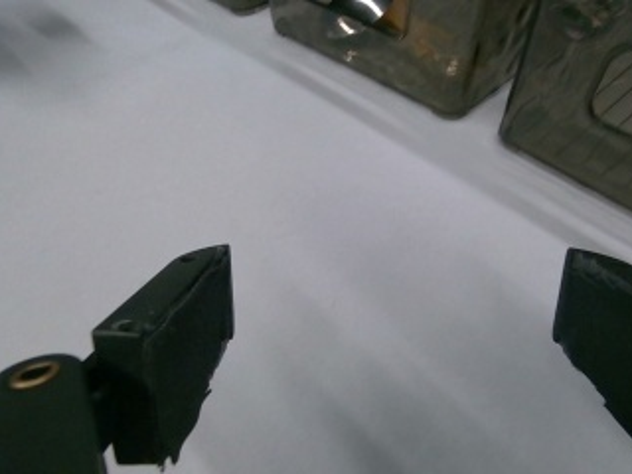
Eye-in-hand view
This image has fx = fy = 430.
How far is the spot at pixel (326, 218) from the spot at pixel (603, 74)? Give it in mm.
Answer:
115 millimetres
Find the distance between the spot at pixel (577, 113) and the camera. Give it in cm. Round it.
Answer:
16 centimetres
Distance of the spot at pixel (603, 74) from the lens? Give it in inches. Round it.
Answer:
6 inches
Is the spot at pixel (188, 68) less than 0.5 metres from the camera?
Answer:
Yes
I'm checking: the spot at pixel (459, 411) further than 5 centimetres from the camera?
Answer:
Yes
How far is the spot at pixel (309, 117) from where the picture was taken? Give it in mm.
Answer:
224 millimetres
